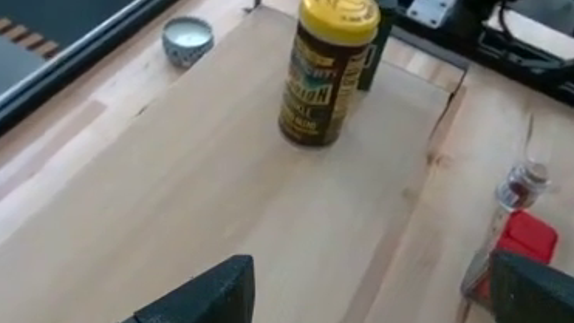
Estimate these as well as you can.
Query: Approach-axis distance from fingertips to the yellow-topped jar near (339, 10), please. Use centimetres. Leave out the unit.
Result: 22
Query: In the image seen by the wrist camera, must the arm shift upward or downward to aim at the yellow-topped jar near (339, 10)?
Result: up
